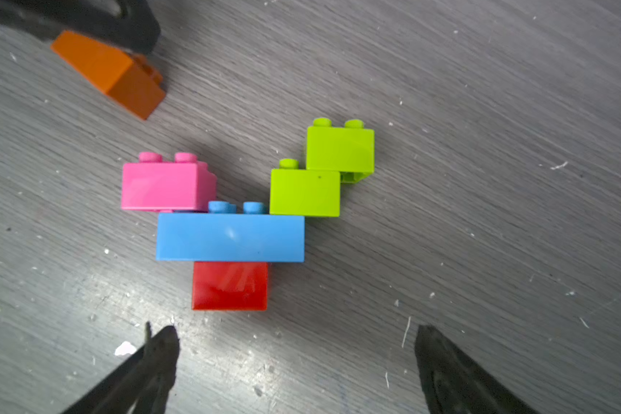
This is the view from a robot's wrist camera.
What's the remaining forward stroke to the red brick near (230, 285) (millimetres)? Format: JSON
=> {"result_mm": 15}
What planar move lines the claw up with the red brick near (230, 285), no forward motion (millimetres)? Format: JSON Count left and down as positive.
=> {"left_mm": 34, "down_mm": -9}
